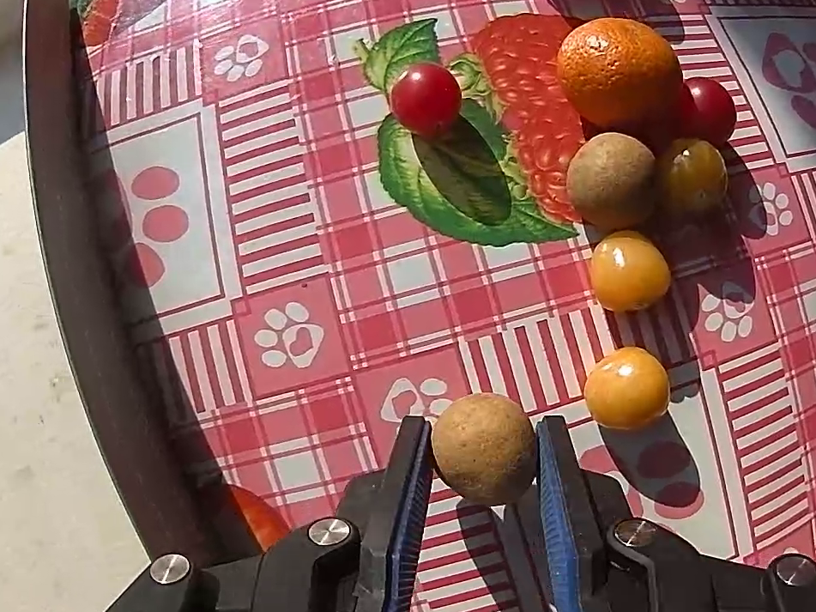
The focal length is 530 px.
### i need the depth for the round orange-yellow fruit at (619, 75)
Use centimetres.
The round orange-yellow fruit at (619, 75) sits about 12.7 cm away.

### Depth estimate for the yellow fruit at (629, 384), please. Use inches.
The yellow fruit at (629, 384) sits about 5.0 in away.

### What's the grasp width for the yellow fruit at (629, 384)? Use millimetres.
22 mm wide.

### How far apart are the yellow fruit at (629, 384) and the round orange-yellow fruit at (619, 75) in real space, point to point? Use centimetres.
Straight line: 8.0 cm.

